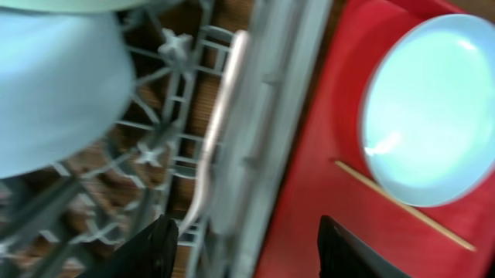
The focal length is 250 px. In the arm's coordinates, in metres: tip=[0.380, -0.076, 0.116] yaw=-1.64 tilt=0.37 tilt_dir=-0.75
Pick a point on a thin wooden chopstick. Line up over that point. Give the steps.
Thin wooden chopstick: pixel (418, 215)
Where the gripper would land: (215, 163)
Gap right in the image ≈ 0.239 m
Gap up in the image ≈ -0.084 m
Image right, in the arm's axes = (cos(yaw), sin(yaw)) = (cos(-1.64), sin(-1.64)) = (-0.069, -0.998)
Image up, in the arm's axes = (-sin(yaw), cos(yaw)) = (0.998, -0.069)
Move = gap right × image right + gap up × image up = 0.239 × (-0.069, -0.998) + (-0.084) × (0.998, -0.069) = (-0.100, -0.233) m
New position = tip + move = (0.380, -0.076) + (-0.100, -0.233) = (0.280, -0.309) m
Distance to move = √((-0.100)² + (-0.233)²) = 0.254 m
Lined up already (within 0.02 m)? 0.254 ≥ 0.02, so no
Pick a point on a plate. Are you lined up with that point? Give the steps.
Plate: pixel (428, 124)
Where the gripper would land: (215, 163)
Gap right in the image ≈ 0.229 m
Gap up in the image ≈ 0.024 m
Image right, in the arm's axes = (cos(yaw), sin(yaw)) = (cos(-1.64), sin(-1.64)) = (-0.069, -0.998)
Image up, in the arm's axes = (-sin(yaw), cos(yaw)) = (0.998, -0.069)
Move = gap right × image right + gap up × image up = 0.229 × (-0.069, -0.998) + 0.024 × (0.998, -0.069) = (0.008, -0.230) m
New position = tip + move = (0.380, -0.076) + (0.008, -0.230) = (0.388, -0.306) m
Distance to move = √(0.008² + (-0.230)²) = 0.230 m
Lined up (within 0.02 m)? 0.230 ≥ 0.02, so no
